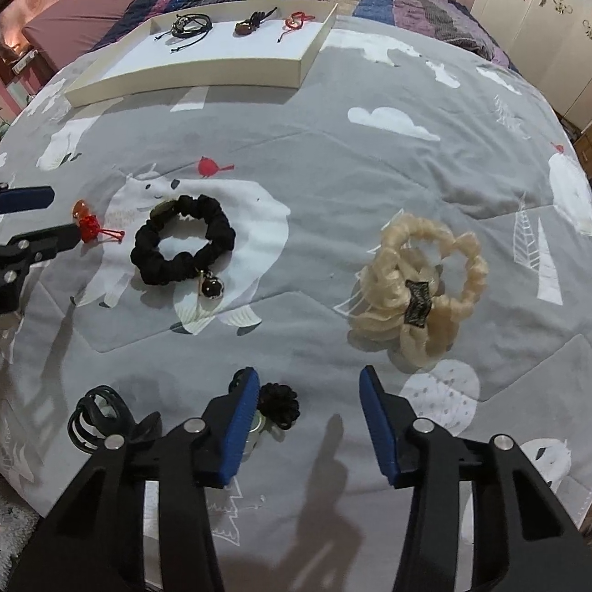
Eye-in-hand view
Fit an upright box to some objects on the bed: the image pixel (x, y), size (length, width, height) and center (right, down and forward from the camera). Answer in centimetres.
beige hair scrunchie: [385, 283]; [7.7, 6.5, 3.3]; [7.0, -0.6, 14.4] cm

